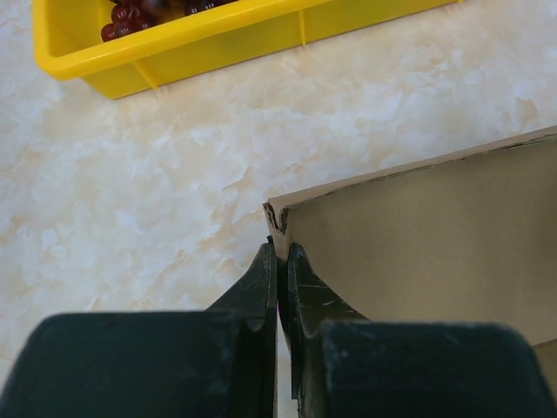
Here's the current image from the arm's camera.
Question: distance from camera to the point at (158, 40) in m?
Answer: 0.226

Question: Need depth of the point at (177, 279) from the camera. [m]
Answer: 0.245

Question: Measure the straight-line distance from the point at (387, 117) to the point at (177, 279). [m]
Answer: 0.196

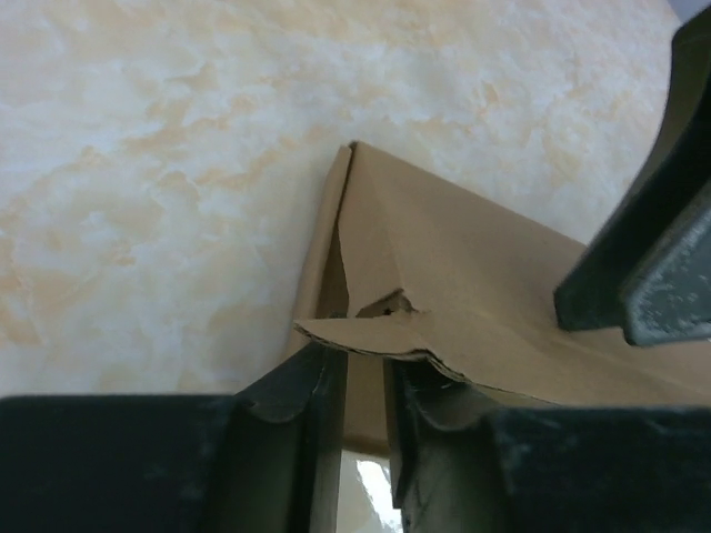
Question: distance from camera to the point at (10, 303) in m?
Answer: 0.160

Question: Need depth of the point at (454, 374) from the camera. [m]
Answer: 0.092

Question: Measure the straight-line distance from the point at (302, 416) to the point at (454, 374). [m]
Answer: 0.040

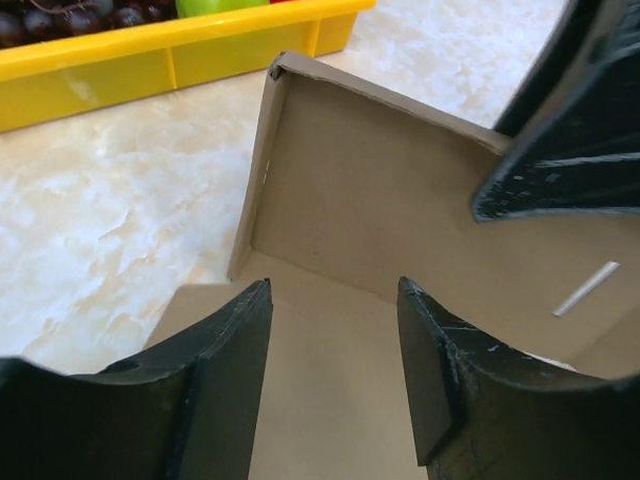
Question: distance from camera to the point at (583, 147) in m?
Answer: 0.145

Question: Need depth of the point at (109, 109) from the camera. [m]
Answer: 0.308

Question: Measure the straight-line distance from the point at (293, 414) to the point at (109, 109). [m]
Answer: 0.254

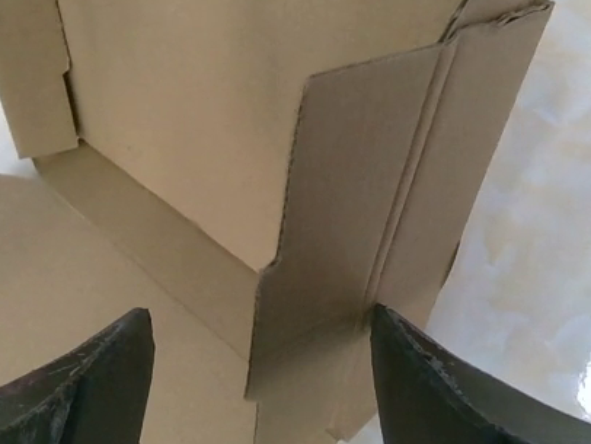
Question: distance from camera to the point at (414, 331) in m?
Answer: 0.125

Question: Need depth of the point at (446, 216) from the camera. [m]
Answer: 0.155

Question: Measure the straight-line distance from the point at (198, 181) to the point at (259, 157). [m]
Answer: 0.043

